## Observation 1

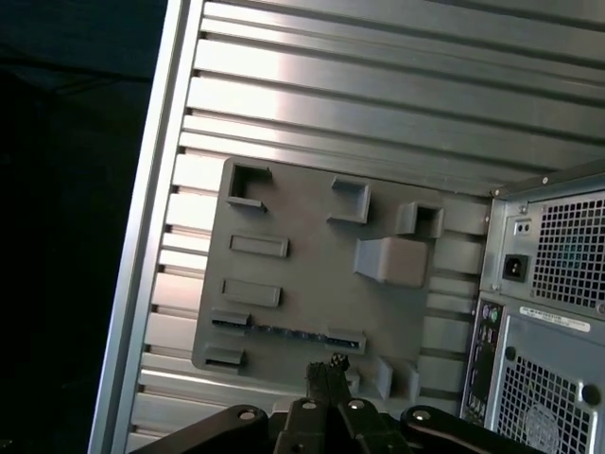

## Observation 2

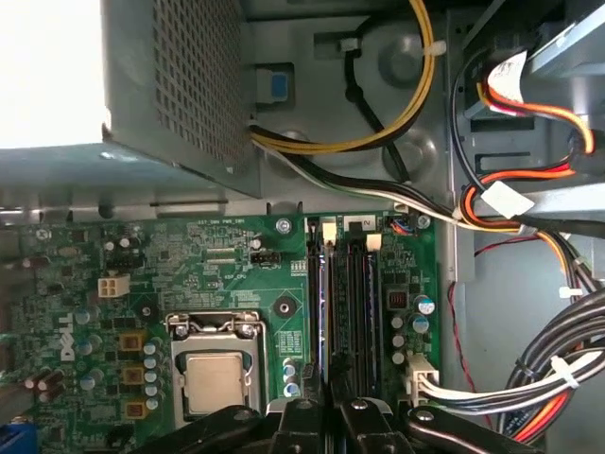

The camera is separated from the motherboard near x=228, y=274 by 20.0 centimetres.
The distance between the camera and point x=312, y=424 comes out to 9.1 centimetres.
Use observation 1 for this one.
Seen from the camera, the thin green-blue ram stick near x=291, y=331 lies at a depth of 35.5 centimetres.
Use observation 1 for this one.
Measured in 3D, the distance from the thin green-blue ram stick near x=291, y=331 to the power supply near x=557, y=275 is 22.4 centimetres.
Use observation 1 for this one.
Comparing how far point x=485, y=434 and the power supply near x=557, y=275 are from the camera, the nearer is point x=485, y=434.
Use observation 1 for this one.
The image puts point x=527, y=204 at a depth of 33.4 centimetres.
